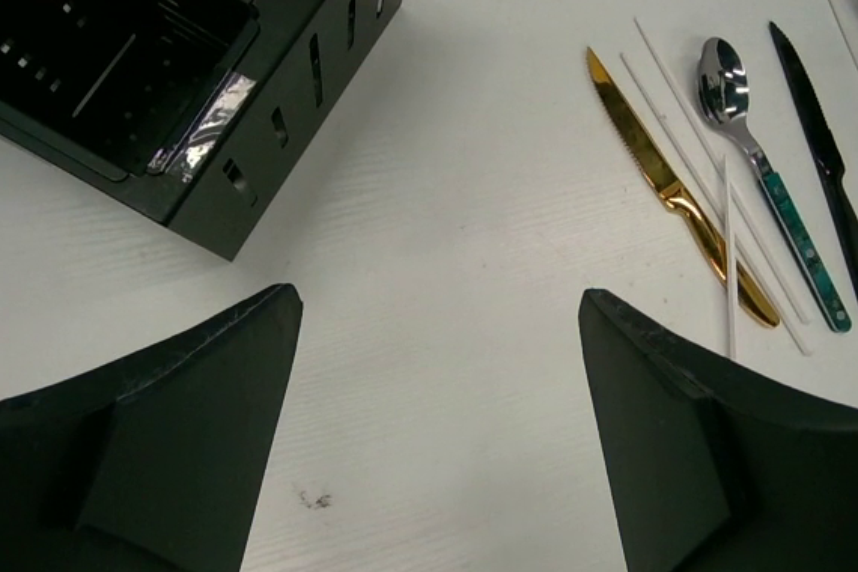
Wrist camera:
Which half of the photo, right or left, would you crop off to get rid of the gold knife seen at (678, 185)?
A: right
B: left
A: right
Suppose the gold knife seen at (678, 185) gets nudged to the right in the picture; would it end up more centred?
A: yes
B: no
B: no
